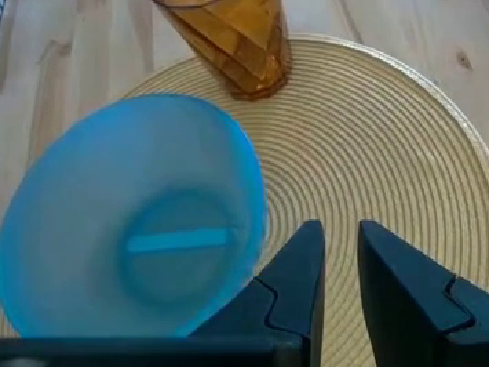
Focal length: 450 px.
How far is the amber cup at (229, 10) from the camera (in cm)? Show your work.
Real size ≈ 7.4 cm
Edges: (169, 20), (279, 2)
Size in the image = √((279 − 169)² + (20 − 2)²) = 111 px
Depth = focal length × real size / size in the image = 450 × 7.4 / 111 = 30.0 cm
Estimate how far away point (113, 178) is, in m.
0.325
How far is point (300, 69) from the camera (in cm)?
37.6
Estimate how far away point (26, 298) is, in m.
0.261
